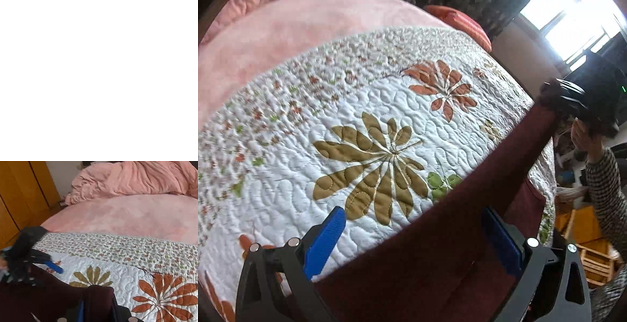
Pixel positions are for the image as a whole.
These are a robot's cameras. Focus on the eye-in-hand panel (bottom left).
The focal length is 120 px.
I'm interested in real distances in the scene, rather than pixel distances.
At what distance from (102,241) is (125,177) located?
2.647 feet

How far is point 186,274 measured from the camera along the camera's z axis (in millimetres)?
256

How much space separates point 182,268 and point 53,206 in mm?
2443

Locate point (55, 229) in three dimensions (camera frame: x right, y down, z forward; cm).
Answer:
(-31.3, -9.5, 84.1)

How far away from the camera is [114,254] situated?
0.416 meters

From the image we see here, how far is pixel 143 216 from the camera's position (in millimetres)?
607

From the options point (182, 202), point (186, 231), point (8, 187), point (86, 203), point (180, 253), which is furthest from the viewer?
point (8, 187)

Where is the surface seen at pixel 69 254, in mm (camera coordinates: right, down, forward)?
(-125, 53, 496)

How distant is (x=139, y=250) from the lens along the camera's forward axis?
39.5cm

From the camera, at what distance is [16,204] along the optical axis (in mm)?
1626

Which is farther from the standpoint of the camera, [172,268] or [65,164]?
[65,164]

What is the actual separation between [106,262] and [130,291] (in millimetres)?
138

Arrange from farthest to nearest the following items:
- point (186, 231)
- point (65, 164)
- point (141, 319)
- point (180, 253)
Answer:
1. point (65, 164)
2. point (186, 231)
3. point (180, 253)
4. point (141, 319)

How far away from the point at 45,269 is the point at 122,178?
0.983 meters

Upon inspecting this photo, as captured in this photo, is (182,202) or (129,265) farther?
(182,202)

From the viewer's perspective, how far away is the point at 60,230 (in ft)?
2.555

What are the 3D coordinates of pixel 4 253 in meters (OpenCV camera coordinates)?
(-0.265, 0.019, 0.267)

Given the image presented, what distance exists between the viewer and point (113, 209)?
799 millimetres

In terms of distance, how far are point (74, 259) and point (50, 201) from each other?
2.152 meters

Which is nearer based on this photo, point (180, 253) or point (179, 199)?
point (180, 253)

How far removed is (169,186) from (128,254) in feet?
2.805

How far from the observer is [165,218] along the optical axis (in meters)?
0.537

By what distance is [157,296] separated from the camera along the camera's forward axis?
9.50 inches
